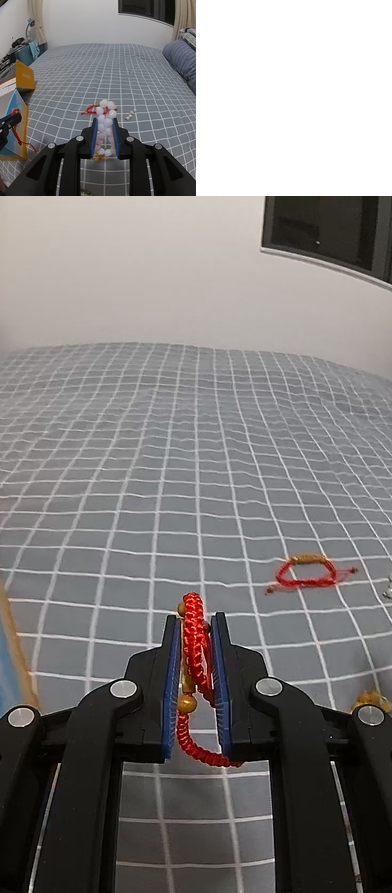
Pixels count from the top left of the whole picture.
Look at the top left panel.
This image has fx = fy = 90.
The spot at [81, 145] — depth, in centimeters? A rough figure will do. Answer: Close to 7 centimeters.
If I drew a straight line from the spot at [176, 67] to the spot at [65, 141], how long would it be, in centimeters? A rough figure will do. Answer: They're about 90 centimeters apart.
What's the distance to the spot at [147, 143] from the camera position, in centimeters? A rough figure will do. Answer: Roughly 21 centimeters.
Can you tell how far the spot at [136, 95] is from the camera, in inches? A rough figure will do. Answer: Roughly 14 inches.
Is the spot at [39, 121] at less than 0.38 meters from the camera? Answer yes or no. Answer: Yes
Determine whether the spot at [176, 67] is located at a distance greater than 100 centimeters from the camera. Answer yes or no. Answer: No
